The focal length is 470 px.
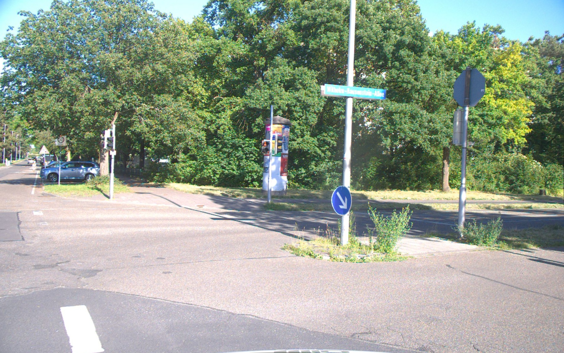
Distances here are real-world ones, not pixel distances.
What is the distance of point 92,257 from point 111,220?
5.33 meters

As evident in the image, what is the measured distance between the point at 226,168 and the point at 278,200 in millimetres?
9758

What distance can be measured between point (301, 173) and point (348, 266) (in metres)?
25.5

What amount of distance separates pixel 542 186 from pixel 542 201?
12399 mm

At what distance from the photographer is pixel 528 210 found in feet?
87.9

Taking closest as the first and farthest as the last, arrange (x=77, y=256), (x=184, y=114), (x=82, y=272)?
(x=82, y=272)
(x=77, y=256)
(x=184, y=114)

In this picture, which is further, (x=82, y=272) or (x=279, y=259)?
(x=279, y=259)

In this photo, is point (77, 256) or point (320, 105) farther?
point (320, 105)

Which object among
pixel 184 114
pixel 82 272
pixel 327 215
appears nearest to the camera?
pixel 82 272

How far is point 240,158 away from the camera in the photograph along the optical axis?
1316 inches

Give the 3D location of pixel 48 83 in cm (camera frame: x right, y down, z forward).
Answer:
(-1471, -528, 2923)

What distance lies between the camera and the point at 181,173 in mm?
36468

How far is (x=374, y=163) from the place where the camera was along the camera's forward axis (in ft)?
134

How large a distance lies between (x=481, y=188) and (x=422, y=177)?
6810mm

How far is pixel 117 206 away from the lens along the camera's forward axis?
18667 mm

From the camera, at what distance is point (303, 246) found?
9.32 metres

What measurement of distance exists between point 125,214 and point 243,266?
8.75 m

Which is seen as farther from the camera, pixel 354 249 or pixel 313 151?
pixel 313 151

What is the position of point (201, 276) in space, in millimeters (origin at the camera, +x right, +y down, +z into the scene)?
(-1194, 1371, 6628)

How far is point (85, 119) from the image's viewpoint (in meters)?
24.0

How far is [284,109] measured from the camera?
1226 inches

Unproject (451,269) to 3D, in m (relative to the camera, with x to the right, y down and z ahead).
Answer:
(2.88, 1.59, 8.28)

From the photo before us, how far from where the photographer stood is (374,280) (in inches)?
280
